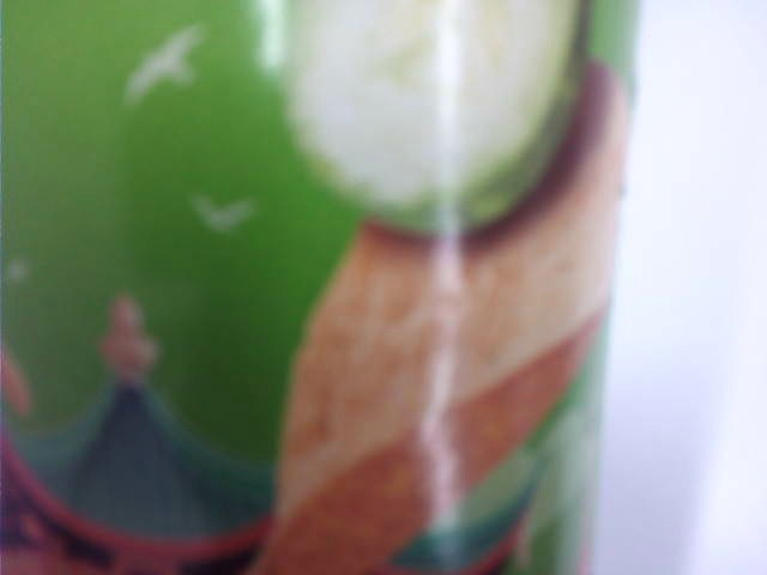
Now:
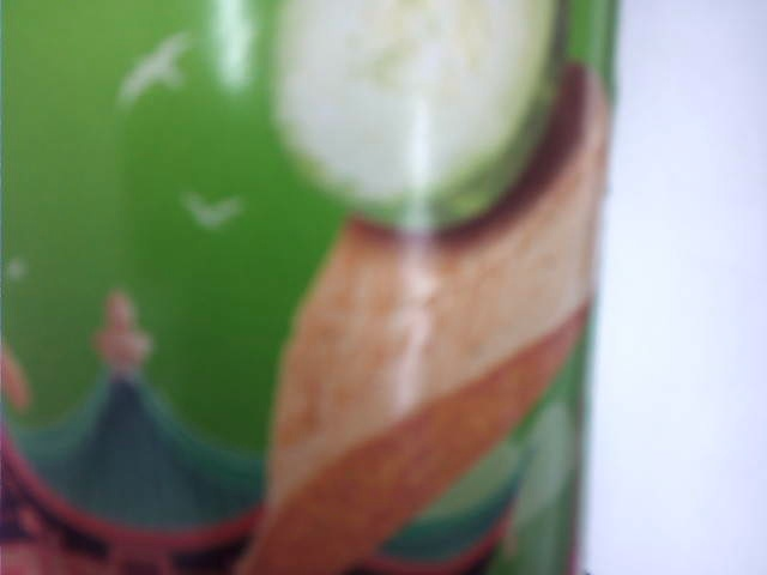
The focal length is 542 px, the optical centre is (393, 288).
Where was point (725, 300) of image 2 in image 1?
out of view
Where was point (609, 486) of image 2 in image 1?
out of view
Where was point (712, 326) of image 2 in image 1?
out of view
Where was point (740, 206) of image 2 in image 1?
out of view
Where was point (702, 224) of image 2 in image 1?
out of view
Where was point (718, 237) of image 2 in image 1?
out of view
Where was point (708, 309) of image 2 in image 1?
out of view
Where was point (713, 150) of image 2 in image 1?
out of view
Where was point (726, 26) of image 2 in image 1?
out of view
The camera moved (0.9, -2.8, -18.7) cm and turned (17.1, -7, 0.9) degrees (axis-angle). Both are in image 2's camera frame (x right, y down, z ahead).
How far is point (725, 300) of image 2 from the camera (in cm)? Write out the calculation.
Same point in image 1: out of view, so can't triangulate
Depth by eye ~ 26.0 cm
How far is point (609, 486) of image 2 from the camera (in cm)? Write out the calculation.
Same point in image 1: out of view, so can't triangulate
Depth by eye ~ 25.9 cm
